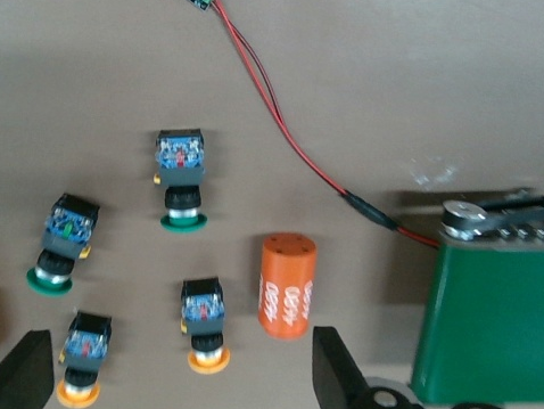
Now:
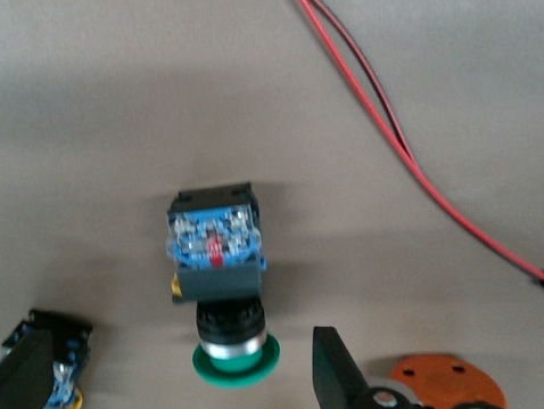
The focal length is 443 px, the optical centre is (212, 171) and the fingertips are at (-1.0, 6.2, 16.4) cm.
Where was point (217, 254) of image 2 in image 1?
[181, 161]
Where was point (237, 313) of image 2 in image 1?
[187, 194]
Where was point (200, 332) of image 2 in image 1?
[166, 204]
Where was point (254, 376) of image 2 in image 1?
[193, 228]
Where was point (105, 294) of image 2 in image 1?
[109, 187]
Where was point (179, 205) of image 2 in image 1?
[163, 134]
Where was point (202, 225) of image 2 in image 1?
[175, 145]
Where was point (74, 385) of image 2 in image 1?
[91, 234]
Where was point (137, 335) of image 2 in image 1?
[125, 213]
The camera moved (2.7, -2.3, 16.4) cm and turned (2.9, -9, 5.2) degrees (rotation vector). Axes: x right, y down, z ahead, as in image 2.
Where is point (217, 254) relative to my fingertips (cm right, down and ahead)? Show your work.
Same point in image 1: (181, 161)
Lens distortion: small
Without the rotation = (181, 161) rotated by (-2.9, 9, -5.2) degrees = (251, 183)
Parallax in y = 183 − 254 = -71 px
Pixels from centre = 183 − 171 = 12 px
Depth = (focal length × move down − pixels from centre × move ahead) ÷ parallax = (443 × (-2.3) − 12 × 16.4) ÷ (-71) = (-1018.9 − 196.8) ÷ (-71) = -1215.7 ÷ (-71) = 17.1 cm
Right of the camera = (x − centre x) × depth ÷ focal length = (217 − 212) × 17.1 ÷ 443 = 0.2 cm
Down from the camera = (y − centre y) × depth ÷ focal length = (254 − 171) × 17.1 ÷ 443 = 3.2 cm
From the fingertips = (right, down, depth) − fingertips = (0.2, 3.2, 17.1) − (-1.0, 6.2, 16.4) = (1.2, -3.0, 0.7) cm
If I closed now, would that point be between the fingertips? no
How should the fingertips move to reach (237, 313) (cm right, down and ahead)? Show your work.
Same point in image 1: (187, 194)
Lens distortion: small
Without the rotation = (187, 194) rotated by (-2.9, 9, -5.2) degrees = (260, 216)
Parallax in y = 216 − 313 = -97 px
Pixels from centre = 216 − 171 = 45 px
Depth = (focal length × move down − pixels from centre × move ahead) ÷ parallax = (443 × (-2.3) − 45 × 16.4) ÷ (-97) = (-1018.9 − 738) ÷ (-97) = -1756.9 ÷ (-97) = 18.1 cm
Right of the camera = (x − centre x) × depth ÷ focal length = (237 − 212) × 18.1 ÷ 443 = 1.0 cm
Down from the camera = (y − centre y) × depth ÷ focal length = (313 − 171) × 18.1 ÷ 443 = 5.8 cm
From the fingertips = (right, down, depth) − fingertips = (1.0, 5.8, 18.1) − (-1.0, 6.2, 16.4) = (2.0, -0.4, 1.7) cm
If I closed now, would that point be between the fingertips? no
